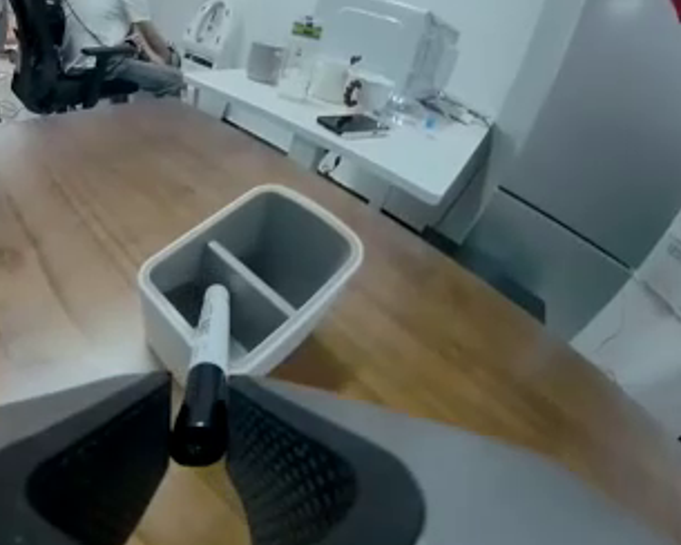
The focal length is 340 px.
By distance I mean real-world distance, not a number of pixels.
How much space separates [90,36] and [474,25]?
1724 millimetres

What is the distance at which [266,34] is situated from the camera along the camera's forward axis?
5.396ft

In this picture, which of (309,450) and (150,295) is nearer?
(309,450)

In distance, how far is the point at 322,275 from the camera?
0.256m

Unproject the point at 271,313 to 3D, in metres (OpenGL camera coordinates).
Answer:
(-0.042, -0.027, -0.214)

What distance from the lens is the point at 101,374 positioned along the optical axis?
18.2 centimetres

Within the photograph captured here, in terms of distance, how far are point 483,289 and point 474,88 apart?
127.8cm

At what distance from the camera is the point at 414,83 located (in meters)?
0.809

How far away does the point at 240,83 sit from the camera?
0.679m

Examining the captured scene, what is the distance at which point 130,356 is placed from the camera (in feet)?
0.655

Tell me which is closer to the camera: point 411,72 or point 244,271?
point 244,271

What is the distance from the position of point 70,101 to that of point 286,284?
1.608 m

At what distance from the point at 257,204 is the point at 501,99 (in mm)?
1468

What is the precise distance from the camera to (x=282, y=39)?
5.322 ft

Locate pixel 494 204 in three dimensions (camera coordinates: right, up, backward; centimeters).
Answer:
(45.0, 18.0, -100.4)

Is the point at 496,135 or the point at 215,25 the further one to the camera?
the point at 215,25

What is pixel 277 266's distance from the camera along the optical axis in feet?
0.899

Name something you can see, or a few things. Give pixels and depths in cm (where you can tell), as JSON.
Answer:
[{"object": "pen holder", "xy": [338, 237], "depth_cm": 23.8}, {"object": "marker", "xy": [208, 338]}]
